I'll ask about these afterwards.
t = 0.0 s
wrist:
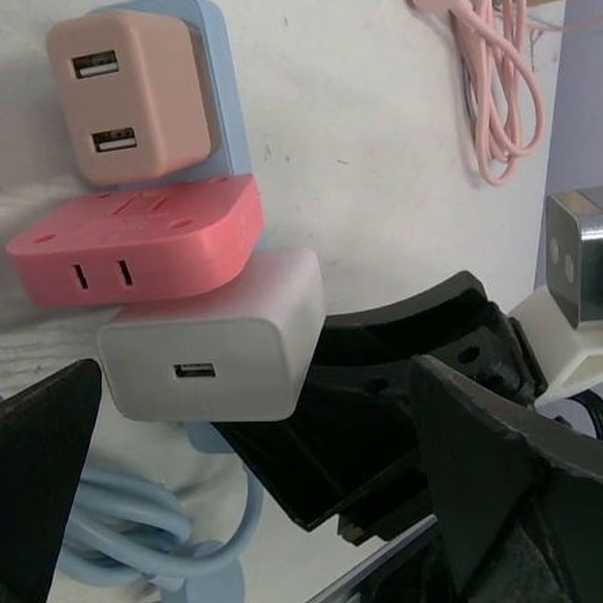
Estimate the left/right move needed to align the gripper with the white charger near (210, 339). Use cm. left: 1.0 cm
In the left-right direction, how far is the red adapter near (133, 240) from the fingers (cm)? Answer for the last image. left: 2.9 cm
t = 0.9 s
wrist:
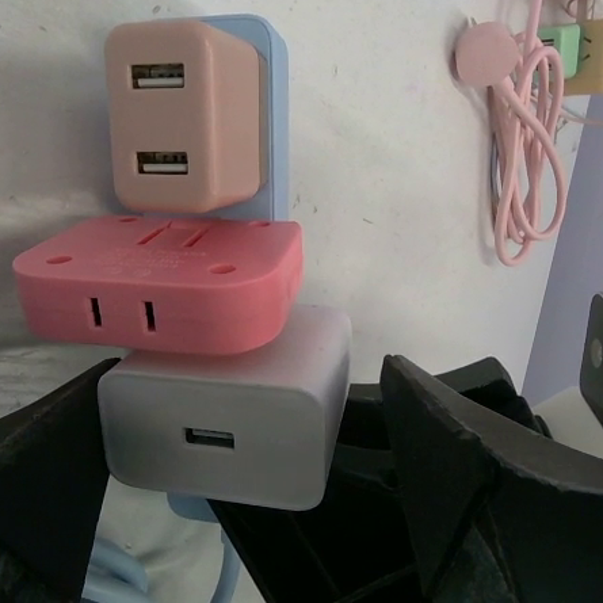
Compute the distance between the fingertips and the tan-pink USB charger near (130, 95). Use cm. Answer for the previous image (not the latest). 7.8 cm
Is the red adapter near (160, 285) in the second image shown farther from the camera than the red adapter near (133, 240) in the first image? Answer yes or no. no
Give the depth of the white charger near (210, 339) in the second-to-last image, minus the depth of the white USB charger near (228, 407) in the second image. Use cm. 2.0 cm
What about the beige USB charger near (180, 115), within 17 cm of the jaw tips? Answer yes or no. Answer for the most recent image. yes
